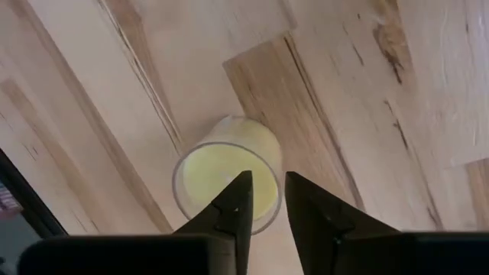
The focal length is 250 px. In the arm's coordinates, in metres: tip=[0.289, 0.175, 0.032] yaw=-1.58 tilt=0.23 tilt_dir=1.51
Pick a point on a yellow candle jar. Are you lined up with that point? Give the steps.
Yellow candle jar: at (221, 172)
Where the gripper would land: (274, 174)
Error right in the picture ~ -0.026 m
Error up in the picture ~ -0.001 m
Picture right, in the arm's axes = (cos(yaw), sin(yaw)) = (cos(-1.58), sin(-1.58)) = (-0.009, -1.000)
Picture up, in the arm's axes = (-sin(yaw), cos(yaw)) = (1.000, -0.009)
Move = error right * picture right + error up * picture up = -0.026 * (-0.009, -1.000) + (-0.001) * (1.000, -0.009) = (-0.001, 0.026) m
New position = tip + move = (0.289, 0.175) + (-0.001, 0.026) = (0.288, 0.201) m
Distance to move = sqrt((-0.001)**2 + 0.026**2) = 0.026 m
Lined up (within 0.02 m)? 0.026 >= 0.02, so no
